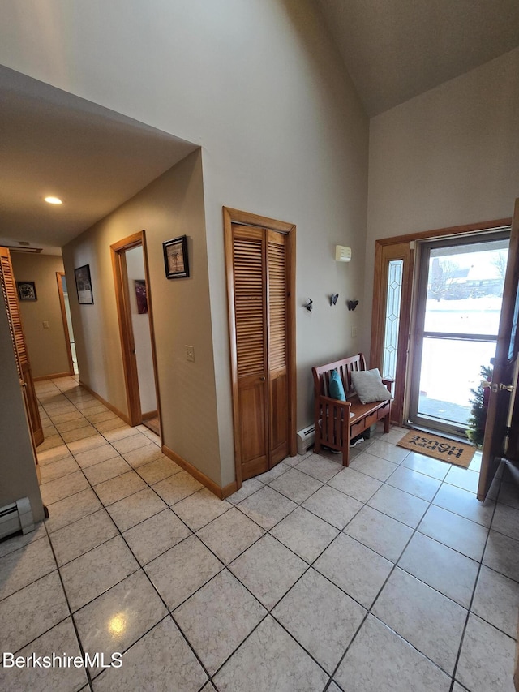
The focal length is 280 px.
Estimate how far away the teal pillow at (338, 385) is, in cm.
269.1
